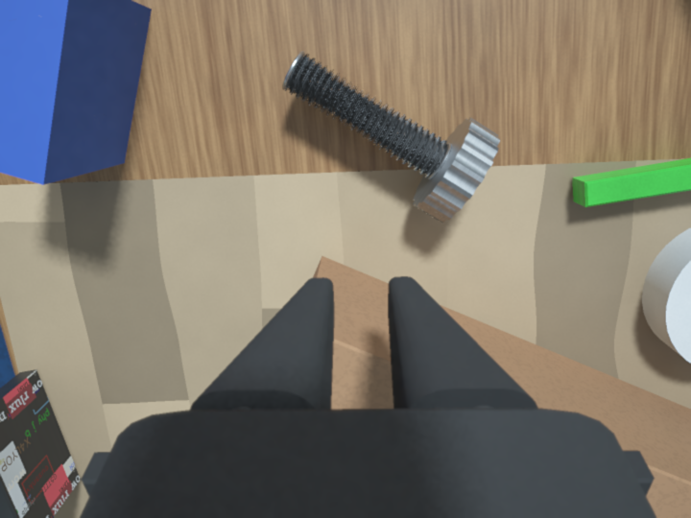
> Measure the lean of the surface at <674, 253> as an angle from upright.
approx. 0 degrees
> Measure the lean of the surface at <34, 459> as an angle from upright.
approx. 0 degrees
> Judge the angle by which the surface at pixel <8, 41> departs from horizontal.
approx. 0 degrees
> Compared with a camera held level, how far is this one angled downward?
approx. 73 degrees
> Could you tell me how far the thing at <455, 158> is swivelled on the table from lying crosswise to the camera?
approx. 31 degrees
